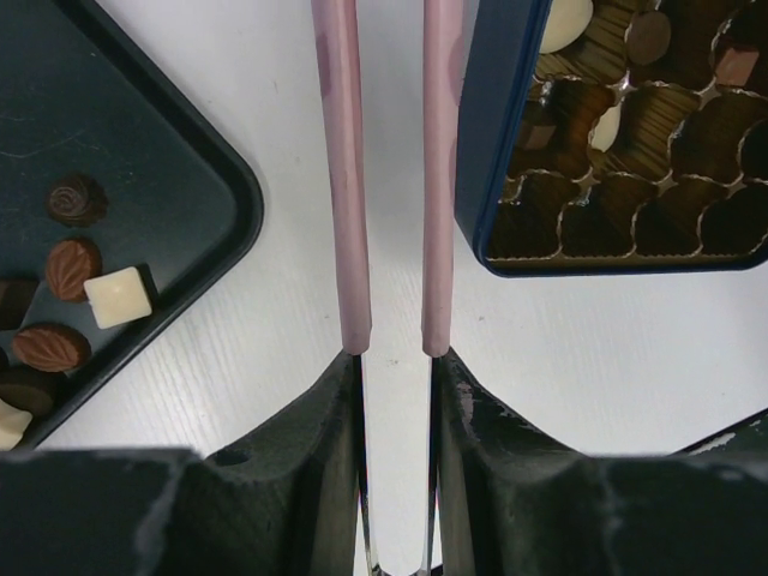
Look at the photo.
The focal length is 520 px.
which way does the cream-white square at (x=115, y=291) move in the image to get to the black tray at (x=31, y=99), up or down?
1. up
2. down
1
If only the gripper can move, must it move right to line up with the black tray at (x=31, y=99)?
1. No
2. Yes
1
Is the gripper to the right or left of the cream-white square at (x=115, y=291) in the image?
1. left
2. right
2
